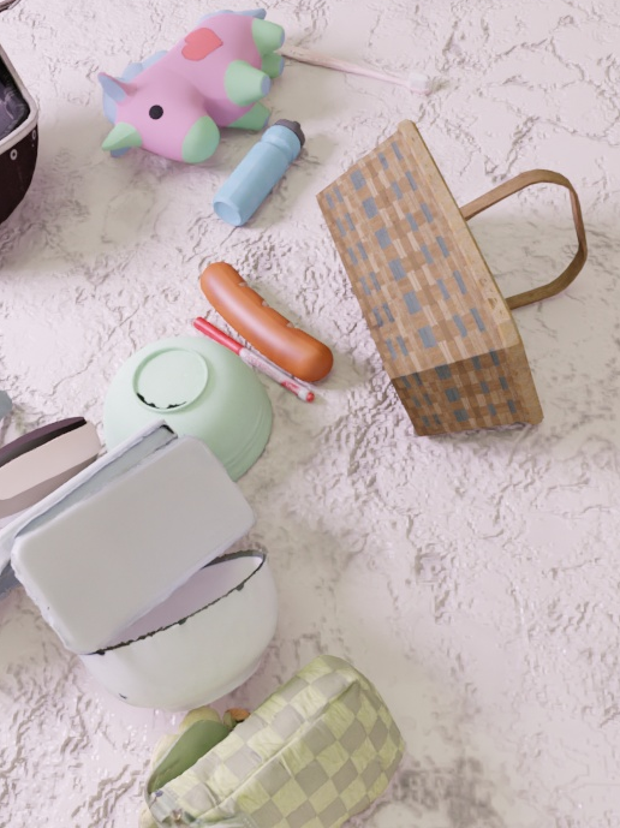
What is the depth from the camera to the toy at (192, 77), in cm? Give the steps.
Edges: (105, 138), (283, 43)
Real span across the view ≈ 20.9 cm
Span in pixels = √((283 - 105)² + (138 - 43)²) = 202 px
Focal length ≈ 1100 px
Depth = focal length · real span / span in pixels = 1100 · 20.9 / 202 = 113.8 cm
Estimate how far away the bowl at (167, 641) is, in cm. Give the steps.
Edges: (95, 680), (267, 557)
Real span across the view ≈ 15.2 cm
Span in pixels = √((267 - 95)² + (680 - 557)²) = 211 px
Depth = focal length · real span / span in pixels = 1100 · 15.2 / 211 = 79.2 cm
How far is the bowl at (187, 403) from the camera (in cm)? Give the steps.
Edges: (110, 384), (273, 423)
Real span across the view ≈ 14.4 cm
Span in pixels = √((273 - 110)² + (423 - 384)²) = 168 px
Depth = focal length · real span / span in pixels = 1100 · 14.4 / 168 = 94.3 cm
